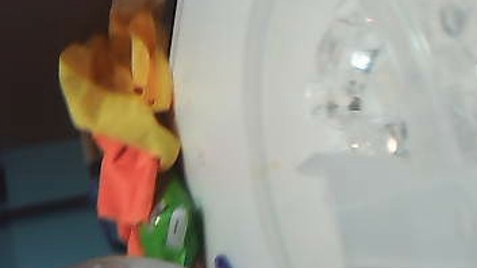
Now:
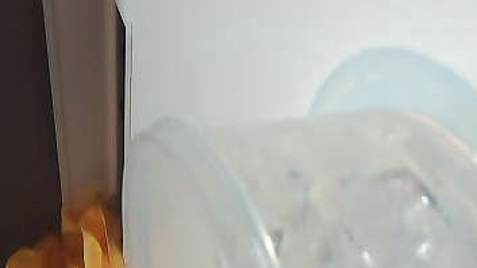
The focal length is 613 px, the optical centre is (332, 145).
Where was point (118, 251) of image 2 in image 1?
[164, 58]
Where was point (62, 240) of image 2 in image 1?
[110, 42]
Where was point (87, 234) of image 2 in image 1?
[136, 39]
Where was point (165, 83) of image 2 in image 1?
out of view
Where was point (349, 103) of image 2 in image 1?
out of view
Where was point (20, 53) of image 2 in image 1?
out of view
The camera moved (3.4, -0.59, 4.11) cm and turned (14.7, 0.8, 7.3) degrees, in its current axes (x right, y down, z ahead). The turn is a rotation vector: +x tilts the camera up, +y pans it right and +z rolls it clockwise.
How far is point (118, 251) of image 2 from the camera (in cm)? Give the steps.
In image 1: (164, 58)
Lens distortion: small
With the camera's turn undone = (164, 58) rotated by (-14.7, -0.8, -7.3) degrees = (155, 239)
Disparity in x = 155 - 118 = 37 px
Pixels from centre = 155 - 332 = -177 px
Depth = (focal length * move right - pixels from centre * move ahead) / disparity = (613 * 3.4 - (-177) * 4.11) / 37 = (2084.2 - (-727.47)) / 37 = 2811.67 / 37 = 76.0 cm
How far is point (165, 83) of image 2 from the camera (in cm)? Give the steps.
In image 1: out of view, so can't triangulate
Estimated depth ≈ 43.9 cm
